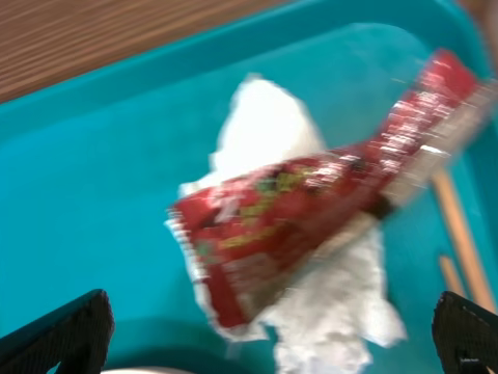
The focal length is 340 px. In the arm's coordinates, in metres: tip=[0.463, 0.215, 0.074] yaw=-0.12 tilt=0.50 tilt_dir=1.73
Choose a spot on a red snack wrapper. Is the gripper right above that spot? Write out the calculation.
Red snack wrapper: at (254, 223)
Spot straight below the gripper: (279, 291)
Offset right in the image ~ -0.013 m
Offset up in the image ~ 0.022 m
Image right, in the arm's axes = (cos(yaw), sin(yaw)) = (cos(-0.12), sin(-0.12)) = (0.993, -0.120)
Image up, in the arm's axes = (-sin(yaw), cos(yaw)) = (0.120, 0.993)
Move = offset right * image right + offset up * image up = -0.013 * (0.993, -0.120) + 0.022 * (0.120, 0.993) = (-0.010, 0.023) m
Goal = tip + move = (0.463, 0.215) + (-0.010, 0.023) = (0.453, 0.238) m
Distance to move = sqrt((-0.010)**2 + 0.023**2) = 0.025 m
Lined up (within 0.02 m)? 0.025 >= 0.02, so no
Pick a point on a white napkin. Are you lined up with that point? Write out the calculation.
White napkin: at (334, 311)
Spot straight below the gripper: (279, 291)
Offset right in the image ~ 0.019 m
Offset up in the image ~ -0.016 m
Image right, in the arm's axes = (cos(yaw), sin(yaw)) = (cos(-0.12), sin(-0.12)) = (0.993, -0.120)
Image up, in the arm's axes = (-sin(yaw), cos(yaw)) = (0.120, 0.993)
Move = offset right * image right + offset up * image up = 0.019 * (0.993, -0.120) + (-0.016) * (0.120, 0.993) = (0.017, -0.018) m
Goal = tip + move = (0.463, 0.215) + (0.017, -0.018) = (0.480, 0.197) m
Distance to move = sqrt(0.017**2 + (-0.018)**2) = 0.025 m
Lined up (within 0.02 m)? 0.025 >= 0.02, so no
